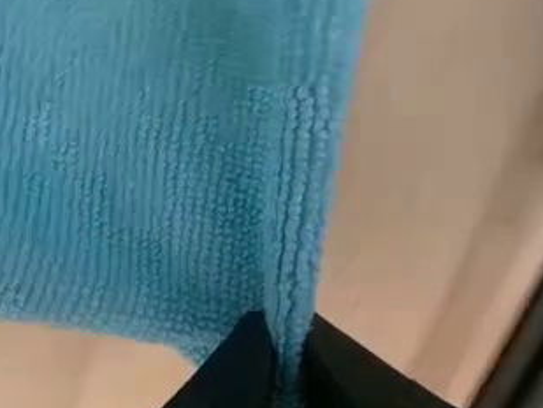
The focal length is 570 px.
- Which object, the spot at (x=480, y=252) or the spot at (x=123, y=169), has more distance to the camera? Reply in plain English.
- The spot at (x=480, y=252) is further.
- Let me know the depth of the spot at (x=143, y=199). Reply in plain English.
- I'd estimate 11.1 cm.
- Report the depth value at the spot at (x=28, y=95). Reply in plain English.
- Somewhere near 10.7 cm.
